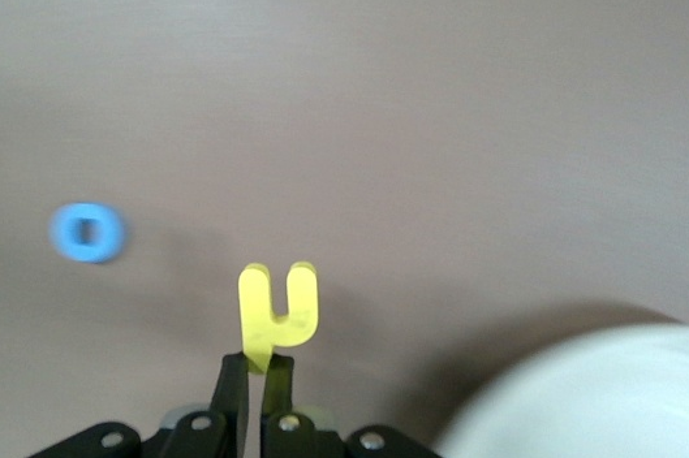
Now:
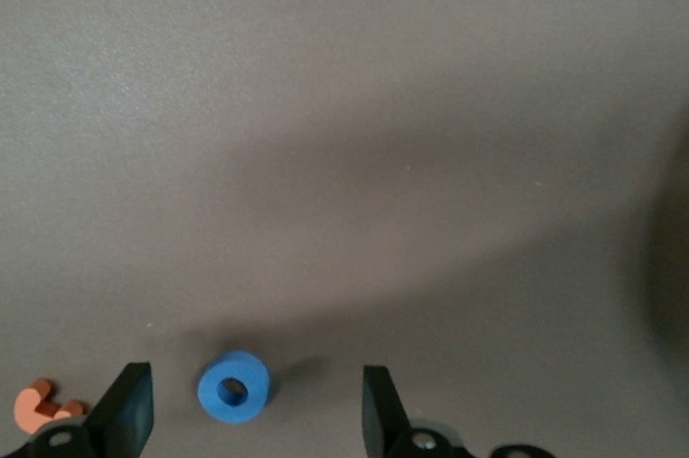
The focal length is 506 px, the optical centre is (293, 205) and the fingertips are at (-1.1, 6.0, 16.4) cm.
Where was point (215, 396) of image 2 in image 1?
[66, 225]
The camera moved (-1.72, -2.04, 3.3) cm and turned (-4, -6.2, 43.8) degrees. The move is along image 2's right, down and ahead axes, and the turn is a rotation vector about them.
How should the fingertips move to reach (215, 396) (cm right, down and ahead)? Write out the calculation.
Match in image 1: (66, 225)
Lens distortion: small
Corrected for the turn = (66, 225) rotated by (4, 6.2, -43.8) degrees = (186, 318)
Parallax in y = 318 - 396 = -78 px
Pixels from centre = 318 - 205 = 113 px
Depth = (focal length * move down - pixels from centre * move ahead) / parallax = (506 * (-2.04) - 113 * 3.3) / (-78) = (-1032.24 - 372.9) / (-78) = -1405.14 / (-78) = 18.0 cm
Right of the camera = (x - centre x) * depth / focal length = (215 - 293) * 18.0 / 506 = -2.8 cm
Down from the camera = (y - centre y) * depth / focal length = (396 - 205) * 18.0 / 506 = 6.8 cm
Offset = (right, down, depth) - fingertips = (-2.8, 6.8, 18.0) - (-1.1, 6.0, 16.4) = (-1.7, 0.8, 1.6) cm
Between the fingers? maybe
